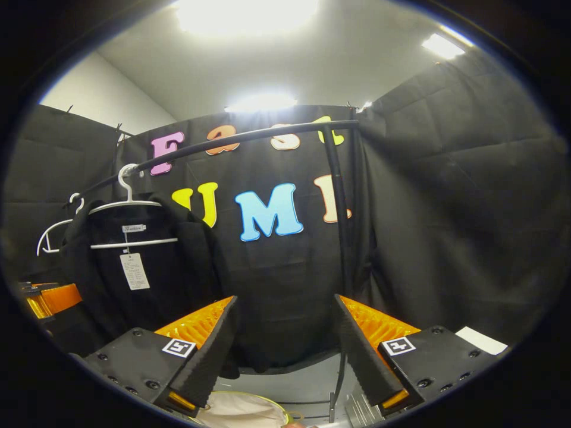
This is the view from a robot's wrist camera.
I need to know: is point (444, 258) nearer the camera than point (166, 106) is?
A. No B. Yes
B. Yes

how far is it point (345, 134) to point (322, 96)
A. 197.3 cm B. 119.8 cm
A. 197.3 cm

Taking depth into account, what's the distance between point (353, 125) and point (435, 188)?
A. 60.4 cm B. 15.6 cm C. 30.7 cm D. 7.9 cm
A. 60.4 cm

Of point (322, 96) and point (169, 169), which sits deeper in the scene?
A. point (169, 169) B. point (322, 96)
B. point (322, 96)

